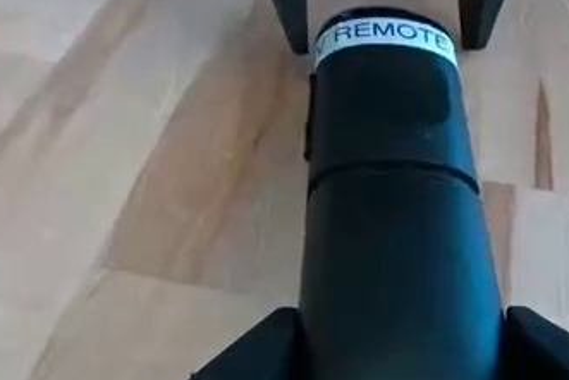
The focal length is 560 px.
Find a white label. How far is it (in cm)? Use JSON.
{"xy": [367, 31], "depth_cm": 14.9}
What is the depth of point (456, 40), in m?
0.186
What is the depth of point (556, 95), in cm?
17.2
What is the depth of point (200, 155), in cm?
15.1
